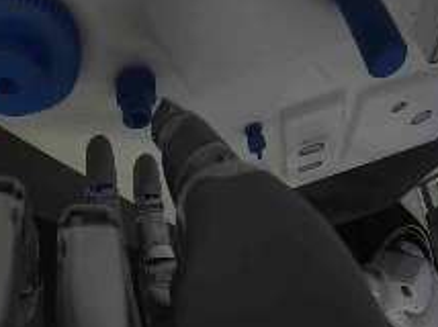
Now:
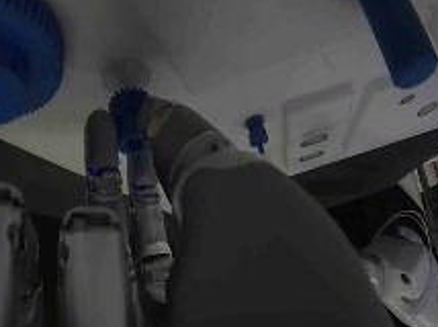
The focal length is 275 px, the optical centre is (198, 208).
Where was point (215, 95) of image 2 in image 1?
[216, 100]
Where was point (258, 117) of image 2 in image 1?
[257, 124]
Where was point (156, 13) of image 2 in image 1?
[161, 18]
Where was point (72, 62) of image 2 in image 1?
[87, 63]
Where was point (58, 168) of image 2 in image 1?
[68, 169]
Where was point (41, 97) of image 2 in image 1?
[58, 92]
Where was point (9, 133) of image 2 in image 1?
[26, 130]
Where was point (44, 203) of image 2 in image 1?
[47, 207]
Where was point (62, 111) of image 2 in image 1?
[77, 109]
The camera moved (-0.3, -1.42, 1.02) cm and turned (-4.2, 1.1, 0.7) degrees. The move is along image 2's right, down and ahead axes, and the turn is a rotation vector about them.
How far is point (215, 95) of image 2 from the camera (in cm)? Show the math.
In image 1: (216, 100)
Lens distortion: too large to triangulate
Depth by eye: about 15.7 cm
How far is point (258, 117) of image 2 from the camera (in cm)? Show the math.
In image 1: (257, 124)
Lens distortion: too large to triangulate
Depth by eye: about 18.7 cm
